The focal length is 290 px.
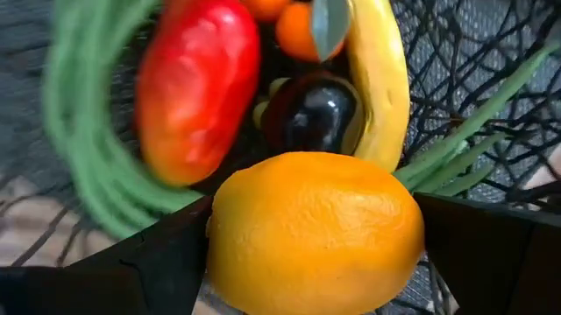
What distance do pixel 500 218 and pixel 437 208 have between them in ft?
0.075

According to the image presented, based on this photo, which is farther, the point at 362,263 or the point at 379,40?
the point at 379,40

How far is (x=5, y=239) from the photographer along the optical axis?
22.8cm

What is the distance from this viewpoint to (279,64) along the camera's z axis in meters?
0.210

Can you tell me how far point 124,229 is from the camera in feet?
0.641

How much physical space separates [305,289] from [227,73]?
0.432 feet

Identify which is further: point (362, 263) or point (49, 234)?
point (49, 234)

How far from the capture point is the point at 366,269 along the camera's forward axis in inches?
3.00

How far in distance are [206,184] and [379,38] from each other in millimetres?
158

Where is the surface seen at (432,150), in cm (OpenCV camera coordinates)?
(9.9, -0.5, 19.1)

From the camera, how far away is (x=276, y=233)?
0.076 metres

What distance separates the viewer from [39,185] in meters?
0.223

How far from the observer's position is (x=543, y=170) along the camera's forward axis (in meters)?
0.226

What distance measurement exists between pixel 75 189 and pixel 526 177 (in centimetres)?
36.0

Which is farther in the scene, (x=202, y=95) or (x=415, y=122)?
(x=415, y=122)

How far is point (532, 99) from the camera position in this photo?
0.218m

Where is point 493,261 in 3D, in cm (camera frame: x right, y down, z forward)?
(5.4, 2.7, 7.3)

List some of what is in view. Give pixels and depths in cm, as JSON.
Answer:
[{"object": "dark plum", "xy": [311, 112], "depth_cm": 15.8}, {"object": "large orange", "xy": [316, 231], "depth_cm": 7.5}, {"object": "yellow banana", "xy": [379, 80], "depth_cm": 18.3}, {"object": "red mango", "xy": [197, 87], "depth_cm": 16.1}]
